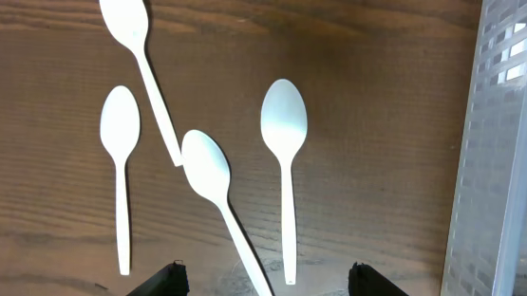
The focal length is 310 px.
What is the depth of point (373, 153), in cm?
24.4
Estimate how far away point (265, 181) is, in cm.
25.8
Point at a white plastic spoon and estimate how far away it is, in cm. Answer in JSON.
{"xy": [120, 123], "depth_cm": 27.0}
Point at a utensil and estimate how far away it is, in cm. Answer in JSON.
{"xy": [284, 110], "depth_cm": 25.0}
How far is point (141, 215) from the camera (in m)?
0.276
